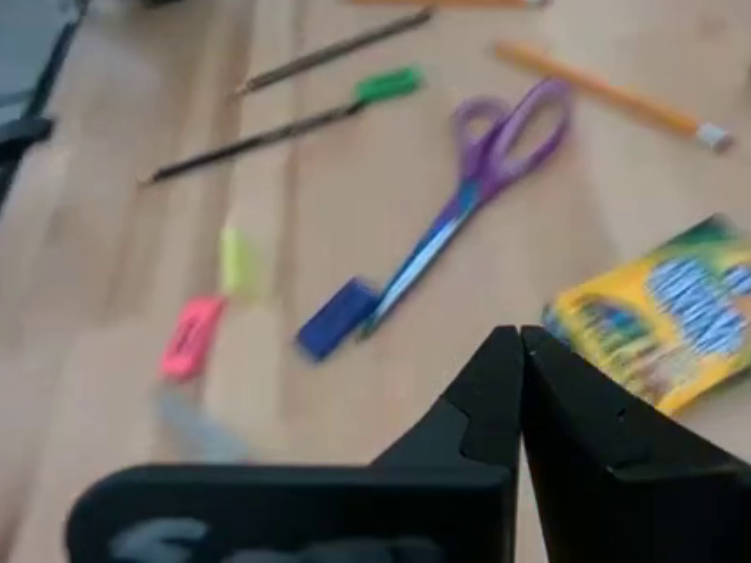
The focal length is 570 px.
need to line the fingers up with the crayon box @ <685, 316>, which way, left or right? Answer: right
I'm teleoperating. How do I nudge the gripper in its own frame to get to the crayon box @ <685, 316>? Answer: right by 3.6 in; down by 2.6 in; forward by 5.4 in
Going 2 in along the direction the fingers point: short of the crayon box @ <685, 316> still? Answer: yes
